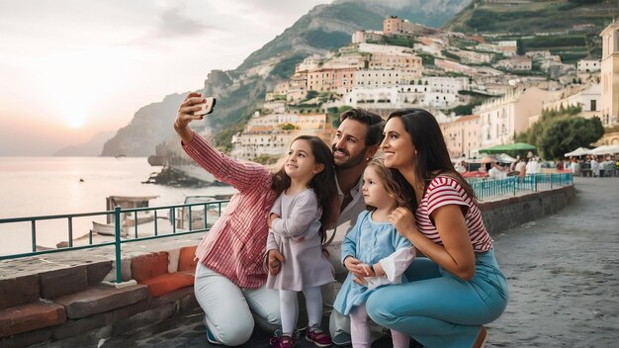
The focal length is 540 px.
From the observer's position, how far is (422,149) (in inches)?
103

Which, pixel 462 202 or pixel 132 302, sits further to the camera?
pixel 132 302

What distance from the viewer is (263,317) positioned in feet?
11.0

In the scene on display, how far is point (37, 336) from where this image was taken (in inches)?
115

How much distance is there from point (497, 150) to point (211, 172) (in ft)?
97.4

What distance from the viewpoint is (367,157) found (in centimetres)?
349

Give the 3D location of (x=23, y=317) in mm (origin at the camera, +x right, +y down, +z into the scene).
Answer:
(-1491, 749, 2834)

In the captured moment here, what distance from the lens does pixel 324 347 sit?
317 centimetres

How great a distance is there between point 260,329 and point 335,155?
4.02 ft

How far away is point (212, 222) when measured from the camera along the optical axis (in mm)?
15172

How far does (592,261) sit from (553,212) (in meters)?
7.51

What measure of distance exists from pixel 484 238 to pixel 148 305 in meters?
2.16

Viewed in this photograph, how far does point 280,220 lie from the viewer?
3.07 m

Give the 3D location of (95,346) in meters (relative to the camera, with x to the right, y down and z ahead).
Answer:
(-1.25, 1.00, 3.17)

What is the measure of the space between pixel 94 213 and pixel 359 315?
205 cm

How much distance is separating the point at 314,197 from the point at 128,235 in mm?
11638

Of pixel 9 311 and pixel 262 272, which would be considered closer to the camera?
pixel 9 311

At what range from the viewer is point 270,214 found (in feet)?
10.6

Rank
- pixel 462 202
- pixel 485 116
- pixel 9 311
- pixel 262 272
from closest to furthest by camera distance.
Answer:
pixel 462 202
pixel 9 311
pixel 262 272
pixel 485 116

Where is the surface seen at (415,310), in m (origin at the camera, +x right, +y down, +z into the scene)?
(0.48, 0.62, 2.47)

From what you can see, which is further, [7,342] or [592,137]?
[592,137]

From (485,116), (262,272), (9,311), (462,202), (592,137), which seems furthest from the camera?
(485,116)

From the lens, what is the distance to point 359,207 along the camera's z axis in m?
3.53
